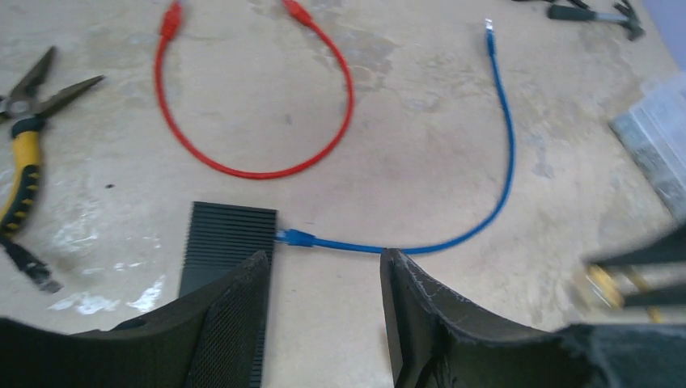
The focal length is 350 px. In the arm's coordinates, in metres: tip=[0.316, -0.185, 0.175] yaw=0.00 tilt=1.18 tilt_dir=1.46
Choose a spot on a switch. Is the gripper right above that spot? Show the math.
Switch: pixel (230, 234)
Spot straight below the gripper: (288, 283)
Error right in the image ≈ -0.049 m
Error up in the image ≈ 0.034 m
Image right, in the arm's axes = (cos(yaw), sin(yaw)) = (cos(0.00), sin(0.00)) = (1.000, 0.000)
Image up, in the arm's axes = (-sin(yaw), cos(yaw)) = (0.000, 1.000)
Move = error right * image right + error up * image up = -0.049 * (1.000, 0.000) + 0.034 * (0.000, 1.000) = (-0.049, 0.034) m
Target = tip + move = (0.316, -0.185) + (-0.049, 0.034) = (0.267, -0.151) m
Distance to move = sqrt((-0.049)^2 + 0.034^2) = 0.060 m
Lined up (within 0.02 m)? 0.060 >= 0.02, so no
